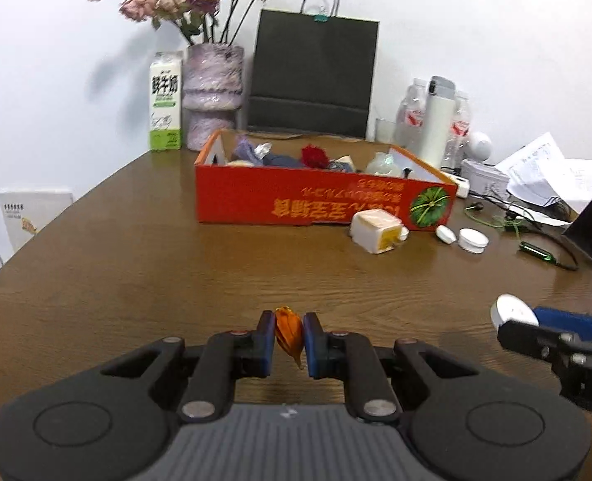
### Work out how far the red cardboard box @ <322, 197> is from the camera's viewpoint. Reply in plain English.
338 millimetres, roughly.

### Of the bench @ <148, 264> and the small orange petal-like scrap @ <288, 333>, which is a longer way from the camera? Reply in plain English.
The bench sits farther back.

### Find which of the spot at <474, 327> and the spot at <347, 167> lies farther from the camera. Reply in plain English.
The spot at <347, 167>.

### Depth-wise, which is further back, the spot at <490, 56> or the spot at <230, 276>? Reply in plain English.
The spot at <490, 56> lies farther out.

